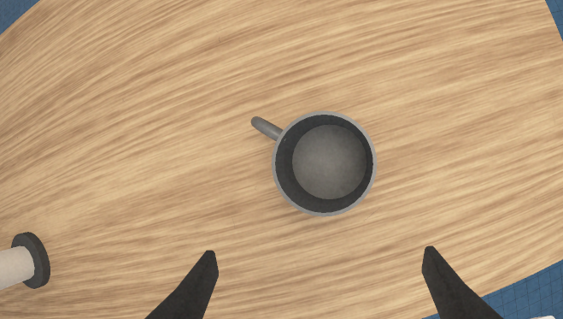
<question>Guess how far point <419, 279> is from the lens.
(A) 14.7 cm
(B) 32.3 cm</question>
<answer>B</answer>
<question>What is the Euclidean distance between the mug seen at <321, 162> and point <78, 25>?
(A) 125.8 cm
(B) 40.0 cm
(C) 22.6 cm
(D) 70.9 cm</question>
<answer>B</answer>
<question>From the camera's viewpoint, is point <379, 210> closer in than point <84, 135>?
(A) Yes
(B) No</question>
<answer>A</answer>
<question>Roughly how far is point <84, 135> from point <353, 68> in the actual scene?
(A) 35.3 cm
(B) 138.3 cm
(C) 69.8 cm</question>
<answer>A</answer>
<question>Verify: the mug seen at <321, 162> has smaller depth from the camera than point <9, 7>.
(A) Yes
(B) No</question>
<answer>A</answer>
